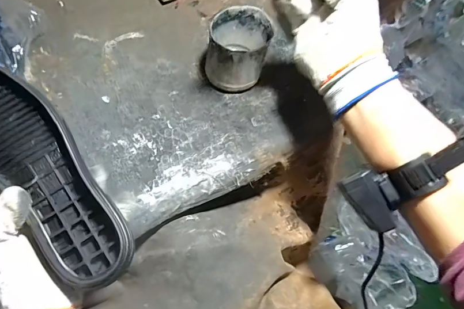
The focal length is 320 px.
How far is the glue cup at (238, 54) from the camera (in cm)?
50.4
